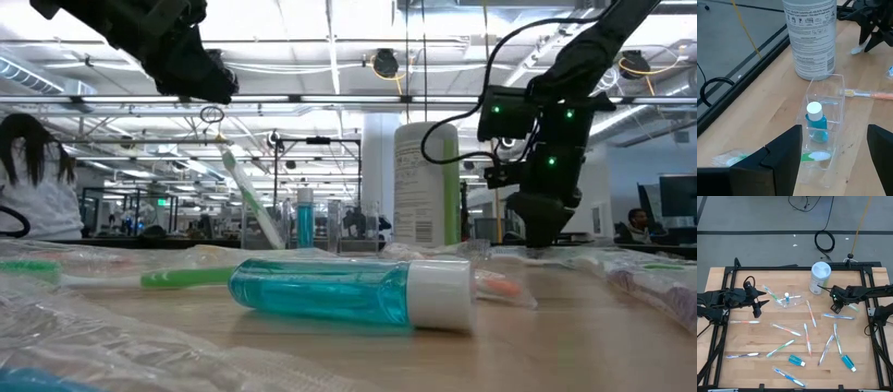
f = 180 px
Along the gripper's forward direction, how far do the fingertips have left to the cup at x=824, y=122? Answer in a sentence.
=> The forward offset of the cup at x=824, y=122 from the gripper's fingertips along the gripper's pointing direction is 6.2 inches.
